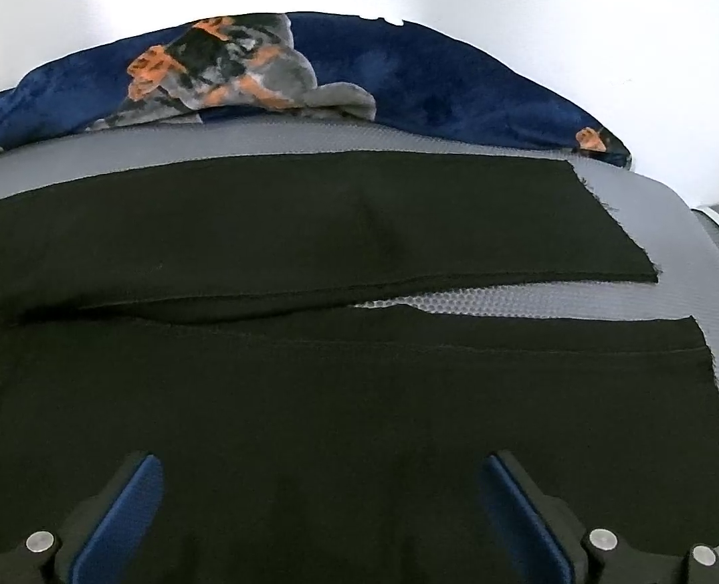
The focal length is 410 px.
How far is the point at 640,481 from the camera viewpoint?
0.20m

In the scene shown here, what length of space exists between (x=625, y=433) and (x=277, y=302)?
24.7 cm

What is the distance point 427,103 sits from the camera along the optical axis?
16.73 inches

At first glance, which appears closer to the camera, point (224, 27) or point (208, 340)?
point (208, 340)

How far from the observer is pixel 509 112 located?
0.44 meters

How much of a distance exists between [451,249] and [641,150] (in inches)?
19.51

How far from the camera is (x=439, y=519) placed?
0.18m

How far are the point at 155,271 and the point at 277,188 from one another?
0.448 ft

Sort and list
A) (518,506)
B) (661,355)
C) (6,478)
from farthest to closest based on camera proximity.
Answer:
(661,355), (6,478), (518,506)

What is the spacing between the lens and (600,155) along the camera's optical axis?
18.95 inches

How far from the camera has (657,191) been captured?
473 millimetres

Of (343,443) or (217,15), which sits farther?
(217,15)

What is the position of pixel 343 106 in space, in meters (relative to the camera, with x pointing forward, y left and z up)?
(0.443, 0.015, 0.215)

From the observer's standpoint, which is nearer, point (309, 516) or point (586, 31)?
point (309, 516)

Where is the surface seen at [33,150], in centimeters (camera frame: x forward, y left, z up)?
(41.7, 44.2, 21.5)

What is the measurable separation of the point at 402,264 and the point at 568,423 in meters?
0.16

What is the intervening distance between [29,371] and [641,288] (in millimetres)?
497

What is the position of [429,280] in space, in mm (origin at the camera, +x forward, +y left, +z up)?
(290, -49, 8)

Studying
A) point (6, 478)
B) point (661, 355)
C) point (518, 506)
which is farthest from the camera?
point (661, 355)

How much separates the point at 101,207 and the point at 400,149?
0.30 m

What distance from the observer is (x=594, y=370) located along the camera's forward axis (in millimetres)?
252

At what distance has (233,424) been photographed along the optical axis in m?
0.20

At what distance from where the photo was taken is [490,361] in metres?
0.25
